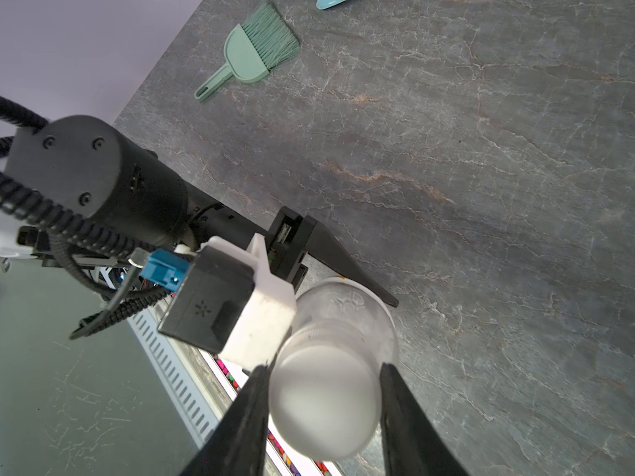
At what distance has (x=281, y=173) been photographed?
39.2cm

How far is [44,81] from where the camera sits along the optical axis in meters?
0.46

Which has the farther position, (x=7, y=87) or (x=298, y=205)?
(x=7, y=87)

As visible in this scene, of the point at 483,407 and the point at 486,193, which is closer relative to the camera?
the point at 483,407

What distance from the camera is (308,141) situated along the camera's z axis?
1.269 ft

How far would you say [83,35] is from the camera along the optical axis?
0.46m

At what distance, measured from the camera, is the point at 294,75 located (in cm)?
41.6

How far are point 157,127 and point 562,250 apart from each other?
0.62 m

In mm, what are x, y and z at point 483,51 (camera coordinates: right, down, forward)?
(211, -221, 330)

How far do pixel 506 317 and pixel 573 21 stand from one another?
334mm

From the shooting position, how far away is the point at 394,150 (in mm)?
345

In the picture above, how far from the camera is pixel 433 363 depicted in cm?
29.1

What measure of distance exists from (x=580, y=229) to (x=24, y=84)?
0.82 m

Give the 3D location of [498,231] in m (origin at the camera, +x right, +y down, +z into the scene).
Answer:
(0.200, -0.007, 0.292)

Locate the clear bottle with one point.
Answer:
(345,308)

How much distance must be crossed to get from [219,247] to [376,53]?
37.8cm

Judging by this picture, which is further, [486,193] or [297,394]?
[486,193]

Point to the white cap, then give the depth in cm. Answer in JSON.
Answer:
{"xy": [324, 407], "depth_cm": 8.8}

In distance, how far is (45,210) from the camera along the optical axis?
95 millimetres
